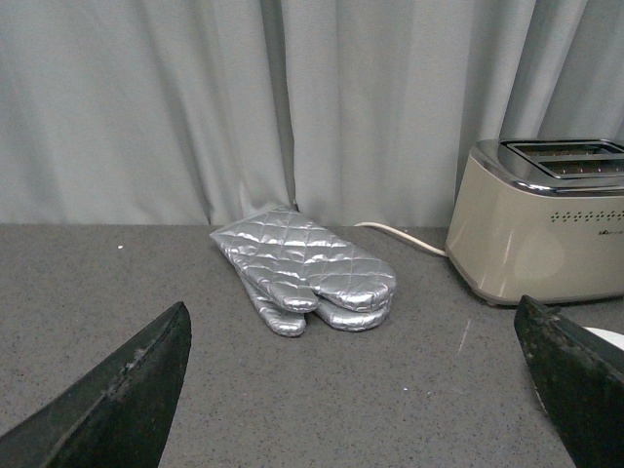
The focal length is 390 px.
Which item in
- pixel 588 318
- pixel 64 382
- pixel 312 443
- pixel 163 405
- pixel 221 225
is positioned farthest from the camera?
pixel 221 225

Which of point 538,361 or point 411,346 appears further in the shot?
point 411,346

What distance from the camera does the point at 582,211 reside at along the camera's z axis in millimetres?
419

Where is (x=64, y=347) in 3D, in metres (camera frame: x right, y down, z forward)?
(-0.281, 0.123, 0.439)

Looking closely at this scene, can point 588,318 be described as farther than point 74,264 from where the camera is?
No

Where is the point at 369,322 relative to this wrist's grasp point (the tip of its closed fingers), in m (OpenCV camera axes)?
(0.058, 0.080, 0.364)

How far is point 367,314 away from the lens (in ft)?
1.530

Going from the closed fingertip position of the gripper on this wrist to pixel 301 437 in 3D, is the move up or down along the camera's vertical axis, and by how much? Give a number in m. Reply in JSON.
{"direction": "down", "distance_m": 0.164}

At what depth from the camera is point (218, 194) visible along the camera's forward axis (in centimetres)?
65.1

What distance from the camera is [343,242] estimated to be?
0.566m

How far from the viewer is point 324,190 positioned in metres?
0.636

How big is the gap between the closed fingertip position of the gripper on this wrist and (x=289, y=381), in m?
0.335

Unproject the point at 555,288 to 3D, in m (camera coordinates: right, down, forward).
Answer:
(0.306, 0.061, 0.485)

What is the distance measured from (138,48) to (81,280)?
0.327 m

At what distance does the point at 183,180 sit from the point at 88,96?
17.5cm

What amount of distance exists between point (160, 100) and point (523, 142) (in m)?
0.511

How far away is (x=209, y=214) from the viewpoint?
67.5 centimetres

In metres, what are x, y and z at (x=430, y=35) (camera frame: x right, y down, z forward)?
(0.156, -0.267, 0.506)

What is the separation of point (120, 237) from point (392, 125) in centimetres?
46.9

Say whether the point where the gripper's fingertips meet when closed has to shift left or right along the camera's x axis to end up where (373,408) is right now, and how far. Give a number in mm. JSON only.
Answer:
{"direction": "right", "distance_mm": 51}

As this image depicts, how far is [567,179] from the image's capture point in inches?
16.62

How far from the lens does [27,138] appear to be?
583mm

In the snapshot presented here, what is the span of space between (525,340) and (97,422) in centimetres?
9.3

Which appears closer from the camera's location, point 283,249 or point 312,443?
point 312,443

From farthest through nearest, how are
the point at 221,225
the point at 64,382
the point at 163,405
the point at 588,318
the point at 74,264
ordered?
the point at 221,225, the point at 74,264, the point at 588,318, the point at 64,382, the point at 163,405

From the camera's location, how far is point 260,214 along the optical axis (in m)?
0.640

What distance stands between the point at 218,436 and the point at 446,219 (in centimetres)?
49.5
